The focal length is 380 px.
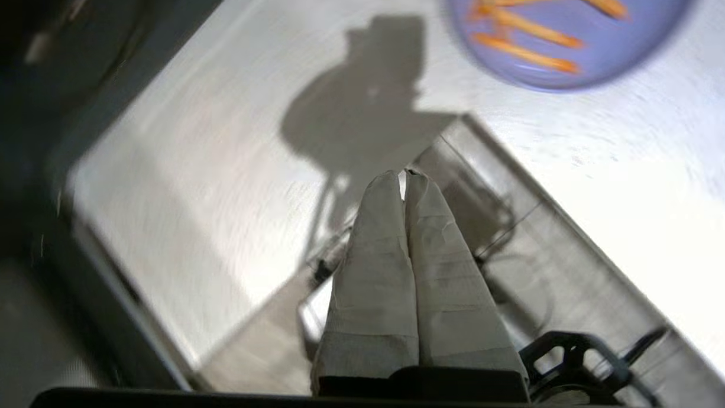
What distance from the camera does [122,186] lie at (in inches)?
16.25

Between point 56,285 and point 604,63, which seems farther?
point 56,285

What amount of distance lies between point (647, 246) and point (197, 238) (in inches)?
17.59

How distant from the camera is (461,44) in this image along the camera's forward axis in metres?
0.337

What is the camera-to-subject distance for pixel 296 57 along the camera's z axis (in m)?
0.362

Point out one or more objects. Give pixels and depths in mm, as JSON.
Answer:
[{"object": "plate", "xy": [608, 53], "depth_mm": 323}]

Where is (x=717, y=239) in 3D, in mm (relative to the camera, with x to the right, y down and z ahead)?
(322, 33, 338)

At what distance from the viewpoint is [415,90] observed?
350 millimetres

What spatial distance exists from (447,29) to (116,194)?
0.385 meters

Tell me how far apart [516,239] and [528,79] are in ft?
0.487

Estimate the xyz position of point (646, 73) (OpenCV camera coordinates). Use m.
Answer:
(0.249, -0.115, 0.328)

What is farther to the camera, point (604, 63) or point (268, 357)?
point (268, 357)

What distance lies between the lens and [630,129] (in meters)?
0.336

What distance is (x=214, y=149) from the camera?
38.9 centimetres

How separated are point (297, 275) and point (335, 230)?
6.5 centimetres

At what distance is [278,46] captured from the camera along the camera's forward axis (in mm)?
363

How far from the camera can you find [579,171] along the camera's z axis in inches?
13.60
